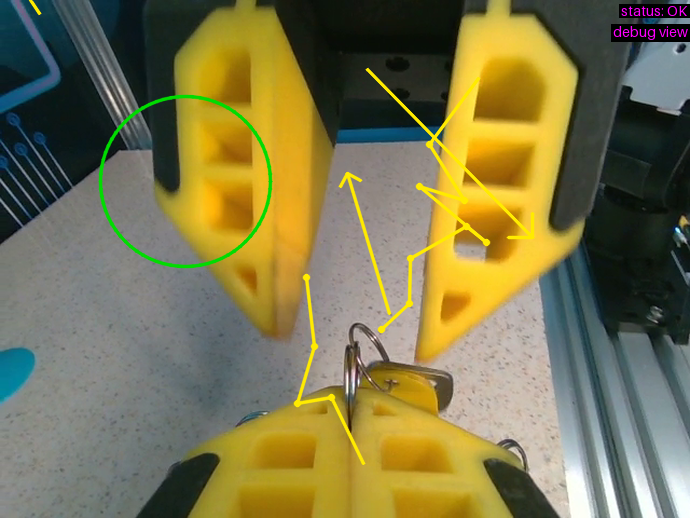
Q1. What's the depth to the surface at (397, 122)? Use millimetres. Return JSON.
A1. {"result_mm": 689}

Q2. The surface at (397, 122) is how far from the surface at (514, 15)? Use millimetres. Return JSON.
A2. {"result_mm": 655}

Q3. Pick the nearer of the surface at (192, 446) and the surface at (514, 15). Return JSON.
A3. {"result": "surface at (514, 15)"}

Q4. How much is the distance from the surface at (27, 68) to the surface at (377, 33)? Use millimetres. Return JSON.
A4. {"result_mm": 754}

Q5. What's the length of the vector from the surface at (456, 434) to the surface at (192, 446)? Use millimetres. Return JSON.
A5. {"result_mm": 305}

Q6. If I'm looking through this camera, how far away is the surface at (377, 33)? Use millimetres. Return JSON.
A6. {"result_mm": 103}

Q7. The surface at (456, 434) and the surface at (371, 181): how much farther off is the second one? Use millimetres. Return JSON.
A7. {"result_mm": 497}

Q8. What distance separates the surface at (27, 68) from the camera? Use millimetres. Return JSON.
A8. {"result_mm": 628}

